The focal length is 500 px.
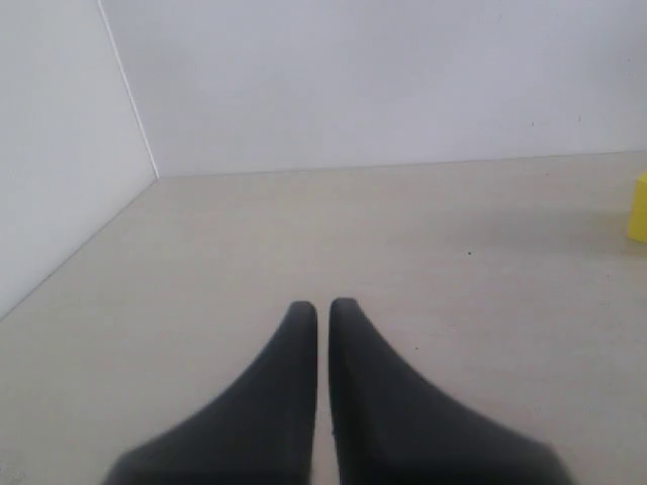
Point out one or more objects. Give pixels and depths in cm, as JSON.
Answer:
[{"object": "yellow cube", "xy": [637, 207], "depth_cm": 45.7}]

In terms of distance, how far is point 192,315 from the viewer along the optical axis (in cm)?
45.8

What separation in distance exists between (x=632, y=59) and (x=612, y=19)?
5.4cm

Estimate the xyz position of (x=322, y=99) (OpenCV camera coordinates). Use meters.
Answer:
(0.002, -0.163, 0.675)

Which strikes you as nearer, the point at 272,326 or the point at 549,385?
the point at 549,385

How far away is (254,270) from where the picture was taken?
51.4cm

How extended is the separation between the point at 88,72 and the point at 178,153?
0.174m

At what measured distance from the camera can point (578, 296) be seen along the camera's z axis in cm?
41.7

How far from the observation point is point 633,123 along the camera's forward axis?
61.8 cm

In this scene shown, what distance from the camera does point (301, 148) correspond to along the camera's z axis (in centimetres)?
72.1

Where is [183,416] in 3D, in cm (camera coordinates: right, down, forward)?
(-9.8, 14.0, 35.6)

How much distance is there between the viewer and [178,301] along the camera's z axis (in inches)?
18.98

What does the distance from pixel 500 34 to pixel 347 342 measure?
59.1 cm

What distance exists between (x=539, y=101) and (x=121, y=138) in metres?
0.562

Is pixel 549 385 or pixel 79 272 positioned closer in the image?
pixel 549 385

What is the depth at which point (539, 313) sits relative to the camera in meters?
0.404

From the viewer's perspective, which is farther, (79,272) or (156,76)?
(156,76)

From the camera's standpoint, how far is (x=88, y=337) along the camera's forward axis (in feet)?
1.475
